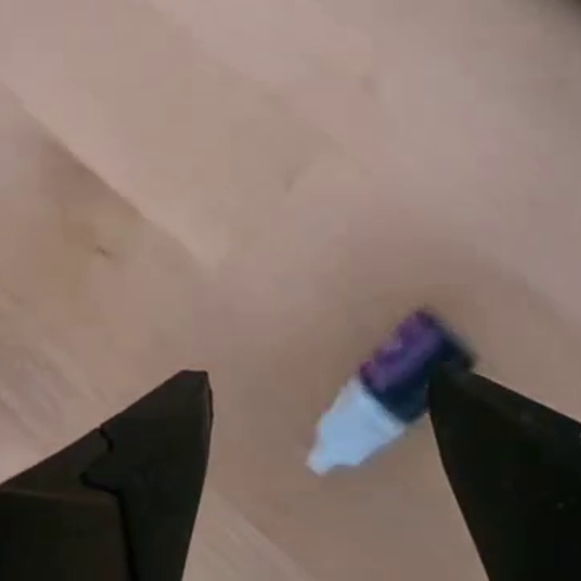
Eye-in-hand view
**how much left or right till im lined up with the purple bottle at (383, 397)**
1.6 centimetres right

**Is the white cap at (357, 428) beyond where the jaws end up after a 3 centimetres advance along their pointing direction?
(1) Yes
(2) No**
(2)

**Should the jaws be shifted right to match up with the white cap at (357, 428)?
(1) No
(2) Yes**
(2)

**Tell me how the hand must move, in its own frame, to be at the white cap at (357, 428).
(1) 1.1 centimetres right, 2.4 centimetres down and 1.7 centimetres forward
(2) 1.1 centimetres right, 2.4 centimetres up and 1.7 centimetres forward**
(1)

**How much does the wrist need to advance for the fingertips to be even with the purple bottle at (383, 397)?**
1.5 centimetres

